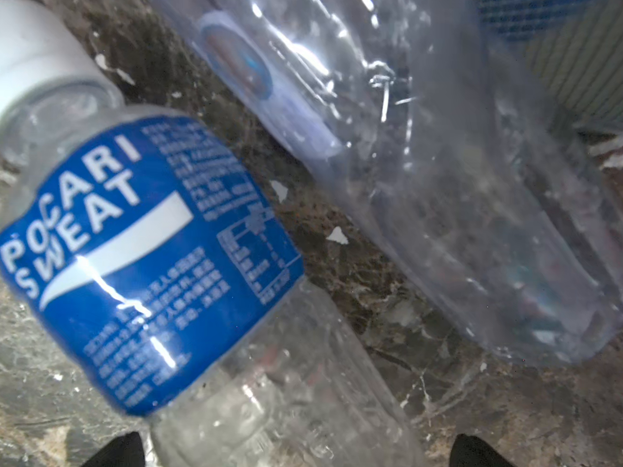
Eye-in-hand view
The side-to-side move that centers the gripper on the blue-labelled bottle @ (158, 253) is 25 millimeters left.
